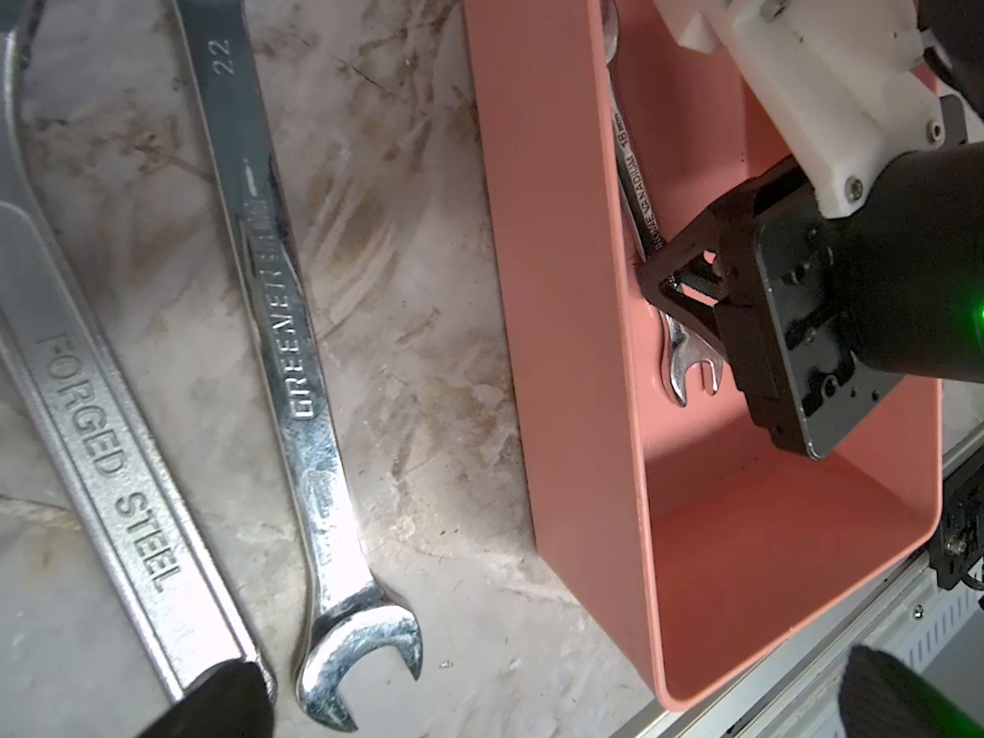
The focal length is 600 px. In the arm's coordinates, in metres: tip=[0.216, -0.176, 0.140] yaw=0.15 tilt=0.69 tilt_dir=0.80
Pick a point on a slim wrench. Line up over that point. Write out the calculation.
Slim wrench: at (362, 620)
Going straight down, the gripper lands at: (351, 480)
Error right in the image ≈ 0.002 m
Error up in the image ≈ -0.046 m
Image right, in the arm's axes = (cos(yaw), sin(yaw)) = (cos(0.15), sin(0.15)) = (0.989, 0.149)
Image up, in the arm's axes = (-sin(yaw), cos(yaw)) = (-0.149, 0.989)
Move = error right × image right + error up × image up = 0.002 × (0.989, 0.149) + (-0.046) × (-0.149, 0.989) = (0.009, -0.045) m
New position = tip + move = (0.216, -0.176) + (0.009, -0.045) = (0.225, -0.221) m
Length of the move = √(0.009² + (-0.045)²) = 0.046 m
Lined up to begin with (within 0.02 m)? 0.046 ≥ 0.02, so no
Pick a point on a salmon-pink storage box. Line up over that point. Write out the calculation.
Salmon-pink storage box: at (706, 538)
Going straight down, the gripper lands at: (351, 480)
Error right in the image ≈ 0.140 m
Error up in the image ≈ -0.040 m
Image right, in the arm's axes = (cos(yaw), sin(yaw)) = (cos(0.15), sin(0.15)) = (0.989, 0.149)
Image up, in the arm's axes = (-sin(yaw), cos(yaw)) = (-0.149, 0.989)
Move = error right × image right + error up × image up = 0.140 × (0.989, 0.149) + (-0.040) × (-0.149, 0.989) = (0.144, -0.019) m
New position = tip + move = (0.216, -0.176) + (0.144, -0.019) = (0.360, -0.195) m
Length of the move = √(0.144² + (-0.019)²) = 0.145 m
Lined up to begin with (within 0.02 m)? 0.145 ≥ 0.02, so no
